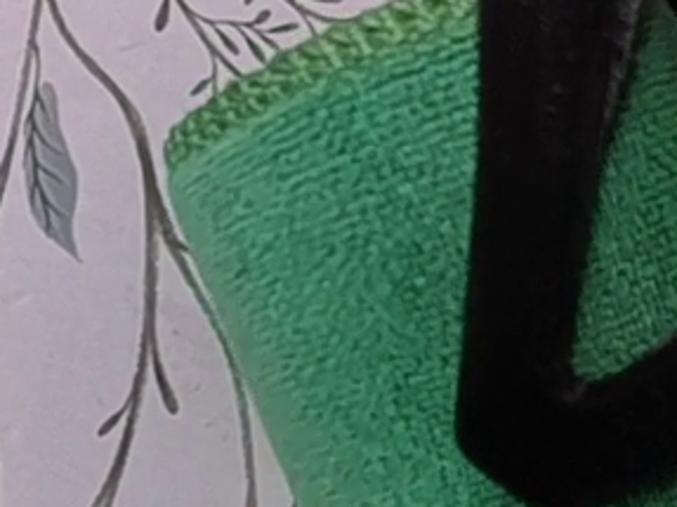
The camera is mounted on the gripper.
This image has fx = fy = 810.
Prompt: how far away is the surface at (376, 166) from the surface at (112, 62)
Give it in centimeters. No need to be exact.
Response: 6 cm

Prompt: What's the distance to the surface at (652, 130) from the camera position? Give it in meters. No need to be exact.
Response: 0.08 m

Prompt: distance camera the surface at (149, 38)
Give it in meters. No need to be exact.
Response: 0.13 m

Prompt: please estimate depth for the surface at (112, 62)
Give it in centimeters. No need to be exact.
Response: 13 cm

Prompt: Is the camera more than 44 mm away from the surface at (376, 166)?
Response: Yes

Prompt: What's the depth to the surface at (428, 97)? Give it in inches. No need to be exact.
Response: 3 in

